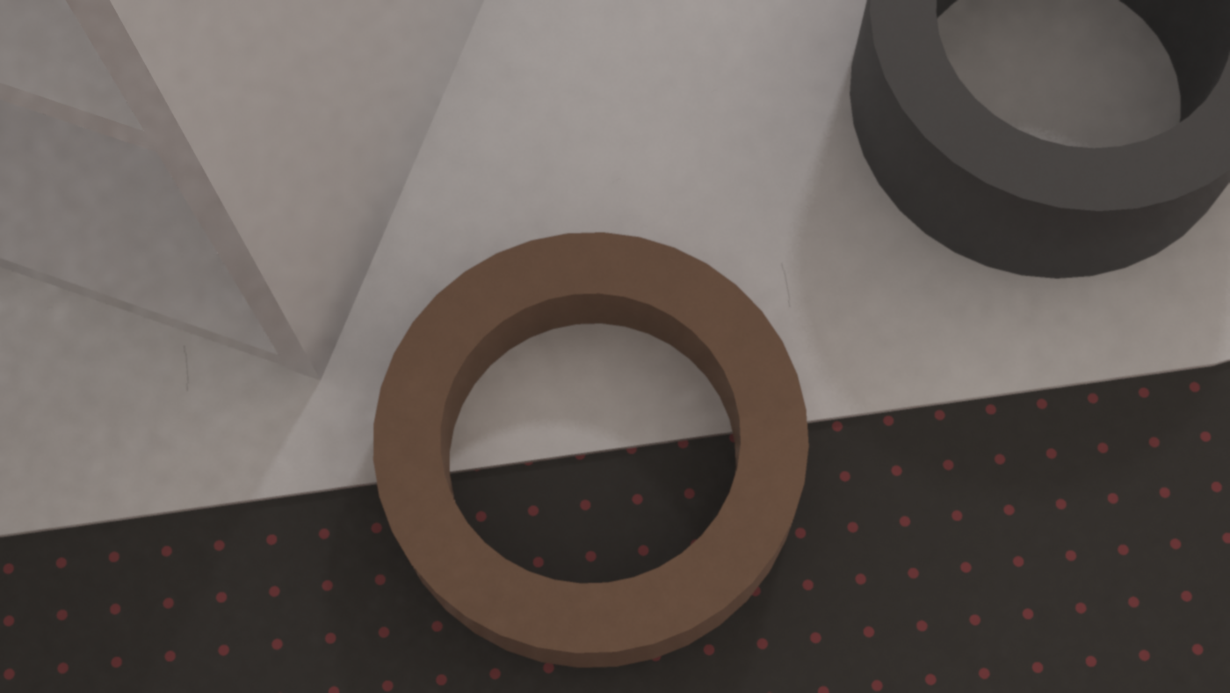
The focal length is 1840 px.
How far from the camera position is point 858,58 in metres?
0.499

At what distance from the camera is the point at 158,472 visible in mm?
488

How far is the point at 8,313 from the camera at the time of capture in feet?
1.650

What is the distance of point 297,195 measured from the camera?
42.5 centimetres

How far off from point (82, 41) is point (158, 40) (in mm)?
47

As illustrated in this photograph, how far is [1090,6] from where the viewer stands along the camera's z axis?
1.733 feet

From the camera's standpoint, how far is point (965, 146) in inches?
18.21

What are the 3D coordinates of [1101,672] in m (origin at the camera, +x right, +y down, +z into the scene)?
(0.124, 0.083, 0.471)

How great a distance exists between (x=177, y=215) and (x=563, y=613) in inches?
6.09

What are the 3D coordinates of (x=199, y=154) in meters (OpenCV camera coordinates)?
(-0.081, -0.037, 0.358)

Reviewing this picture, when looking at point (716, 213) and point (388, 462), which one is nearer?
point (388, 462)

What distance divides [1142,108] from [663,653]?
20.5 cm

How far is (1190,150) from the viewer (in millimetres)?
461

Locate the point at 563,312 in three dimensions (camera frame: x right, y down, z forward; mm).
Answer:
(-14, -9, 489)

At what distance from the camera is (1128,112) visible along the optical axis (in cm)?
51.8

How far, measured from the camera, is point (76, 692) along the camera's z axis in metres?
0.472

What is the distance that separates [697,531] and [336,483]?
0.316ft

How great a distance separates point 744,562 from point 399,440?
92 millimetres

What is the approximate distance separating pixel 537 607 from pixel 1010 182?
0.518 feet

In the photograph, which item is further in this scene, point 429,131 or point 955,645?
point 429,131
